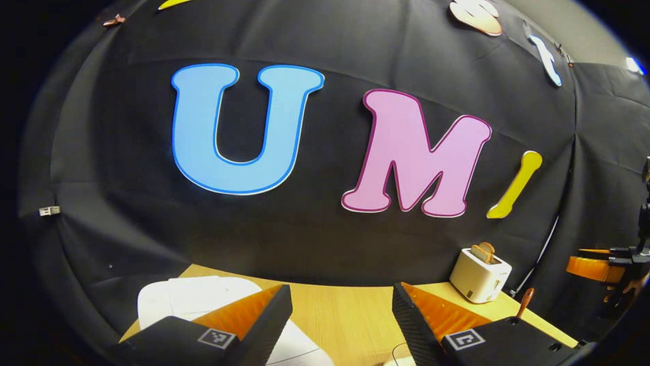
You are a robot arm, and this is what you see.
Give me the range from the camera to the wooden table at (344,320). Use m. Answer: ~0.486 meters.
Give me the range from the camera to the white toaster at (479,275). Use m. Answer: ~0.480 meters.
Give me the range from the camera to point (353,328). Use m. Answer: ~0.455 meters.
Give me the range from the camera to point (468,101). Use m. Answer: ~0.416 meters.
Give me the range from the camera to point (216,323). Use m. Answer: ~0.081 meters.
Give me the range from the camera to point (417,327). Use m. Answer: ~0.078 meters.
